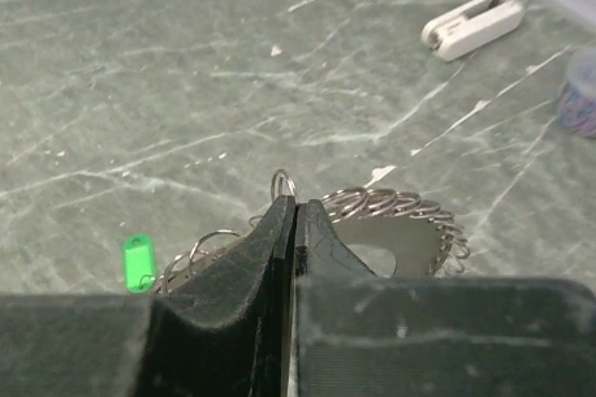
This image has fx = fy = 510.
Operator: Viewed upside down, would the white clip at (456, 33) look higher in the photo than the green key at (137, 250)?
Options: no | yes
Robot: no
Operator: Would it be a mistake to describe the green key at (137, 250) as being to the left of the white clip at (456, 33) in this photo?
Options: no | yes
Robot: no
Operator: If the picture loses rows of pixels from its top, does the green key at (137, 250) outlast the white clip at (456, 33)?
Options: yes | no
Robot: yes
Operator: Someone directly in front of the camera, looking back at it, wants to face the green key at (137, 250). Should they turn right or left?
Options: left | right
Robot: right
